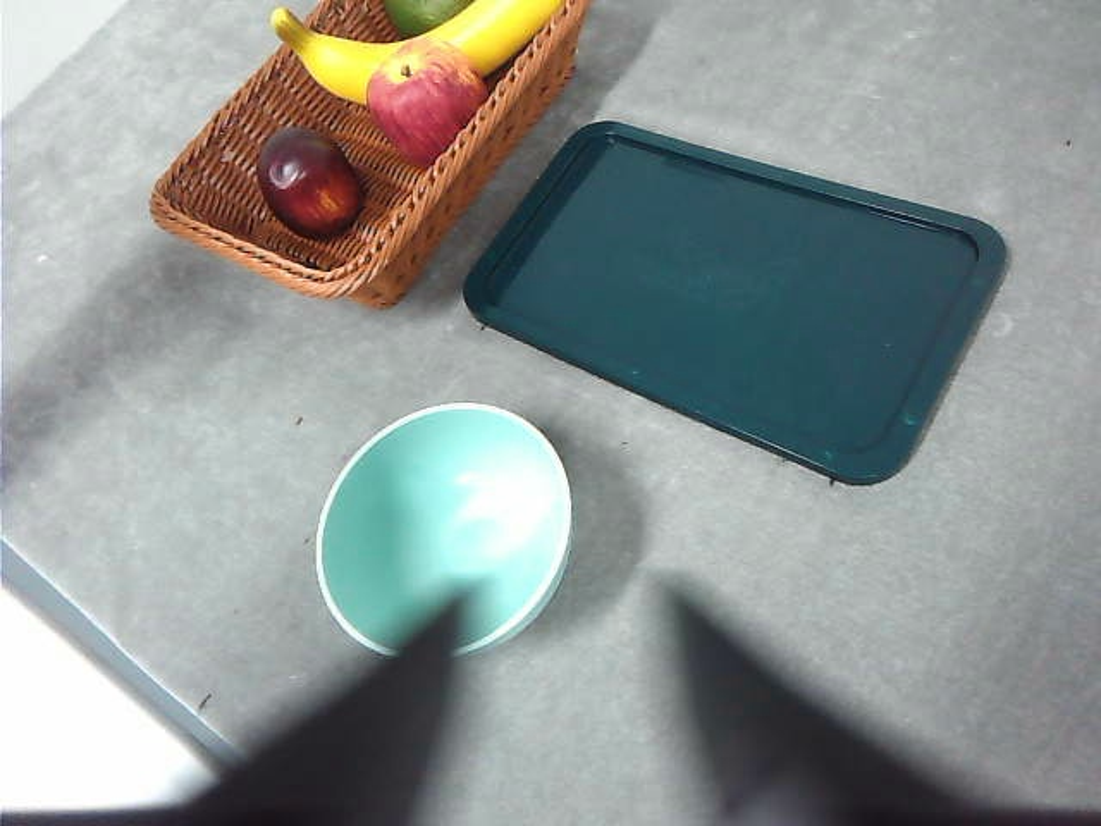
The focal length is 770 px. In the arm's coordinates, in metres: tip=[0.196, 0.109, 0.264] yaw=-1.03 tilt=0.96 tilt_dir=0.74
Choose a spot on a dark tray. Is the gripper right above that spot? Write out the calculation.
Dark tray: at (797, 310)
Spot straight below the gripper: (723, 784)
Offset right in the image ≈ 0.064 m
Offset up in the image ≈ 0.224 m
Image right, in the arm's axes = (cos(yaw), sin(yaw)) = (cos(-1.03), sin(-1.03)) = (0.515, -0.857)
Image up, in the arm's axes = (-sin(yaw), cos(yaw)) = (0.857, 0.515)
Move = offset right × image right + offset up × image up = 0.064 × (0.515, -0.857) + 0.224 × (0.857, 0.515) = (0.225, 0.061) m
Goal = tip + move = (0.196, 0.109) + (0.225, 0.061) = (0.421, 0.170) m
Length of the move = √(0.225² + 0.061²) = 0.233 m
Lined up (within 0.02 m)? 0.233 ≥ 0.02, so no
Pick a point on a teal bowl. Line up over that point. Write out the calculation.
Teal bowl: at (449, 508)
Spot straight below the gripper: (723, 784)
Offset right in the image ≈ -0.126 m
Offset up in the image ≈ 0.132 m
Image right, in the arm's axes = (cos(yaw), sin(yaw)) = (cos(-1.03), sin(-1.03)) = (0.515, -0.857)
Image up, in the arm's axes = (-sin(yaw), cos(yaw)) = (0.857, 0.515)
Move = offset right × image right + offset up × image up = -0.126 × (0.515, -0.857) + 0.132 × (0.857, 0.515) = (0.048, 0.176) m
Goal = tip + move = (0.196, 0.109) + (0.048, 0.176) = (0.244, 0.285) m
Length of the move = √(0.048² + 0.176²) = 0.182 m
Lined up before moving (within 0.02 m)? 0.182 ≥ 0.02, so no
